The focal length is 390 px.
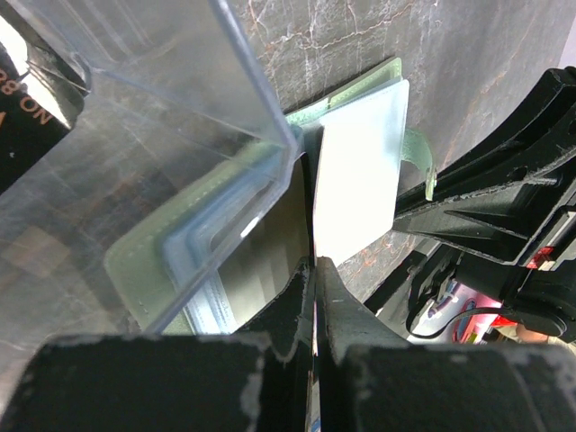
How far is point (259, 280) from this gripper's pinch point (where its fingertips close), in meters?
0.035

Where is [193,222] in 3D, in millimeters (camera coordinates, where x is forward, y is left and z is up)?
(134, 31, -2)

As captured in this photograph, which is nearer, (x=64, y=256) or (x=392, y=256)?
(x=64, y=256)

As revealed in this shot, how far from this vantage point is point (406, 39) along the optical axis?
18.6 centimetres

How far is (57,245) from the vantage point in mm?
105

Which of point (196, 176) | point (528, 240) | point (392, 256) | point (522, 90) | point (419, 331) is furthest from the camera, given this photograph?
point (419, 331)

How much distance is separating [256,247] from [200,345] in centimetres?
12.9

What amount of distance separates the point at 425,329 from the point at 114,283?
0.417 meters

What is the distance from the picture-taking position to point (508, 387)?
3.0cm

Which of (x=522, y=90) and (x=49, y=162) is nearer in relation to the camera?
(x=49, y=162)

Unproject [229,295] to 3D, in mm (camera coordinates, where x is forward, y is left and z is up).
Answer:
(163, 24, -33)

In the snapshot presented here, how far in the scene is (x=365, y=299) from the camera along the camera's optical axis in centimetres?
29.0

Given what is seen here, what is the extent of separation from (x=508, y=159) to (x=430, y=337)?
13.72 inches

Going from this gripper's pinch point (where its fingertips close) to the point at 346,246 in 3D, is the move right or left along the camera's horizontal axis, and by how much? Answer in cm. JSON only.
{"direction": "right", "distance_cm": 2.1}

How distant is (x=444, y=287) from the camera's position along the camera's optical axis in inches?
15.33

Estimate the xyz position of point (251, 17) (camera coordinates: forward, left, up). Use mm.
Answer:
(119, 11, 60)

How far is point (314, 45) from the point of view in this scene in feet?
0.469

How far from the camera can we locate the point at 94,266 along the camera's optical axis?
0.115 metres

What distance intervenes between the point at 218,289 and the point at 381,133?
0.107 m

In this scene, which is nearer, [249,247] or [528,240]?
[249,247]

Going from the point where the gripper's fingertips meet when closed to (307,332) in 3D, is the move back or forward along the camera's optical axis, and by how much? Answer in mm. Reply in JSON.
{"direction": "back", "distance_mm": 69}

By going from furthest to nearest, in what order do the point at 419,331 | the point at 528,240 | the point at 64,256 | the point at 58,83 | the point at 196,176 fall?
the point at 419,331
the point at 528,240
the point at 196,176
the point at 64,256
the point at 58,83

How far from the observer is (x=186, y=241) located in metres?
0.135

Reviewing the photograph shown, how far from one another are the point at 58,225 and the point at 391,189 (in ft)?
0.546

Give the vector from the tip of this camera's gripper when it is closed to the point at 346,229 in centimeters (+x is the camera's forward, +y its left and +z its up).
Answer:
(5.8, -2.0, 1.2)

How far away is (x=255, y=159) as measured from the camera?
142mm
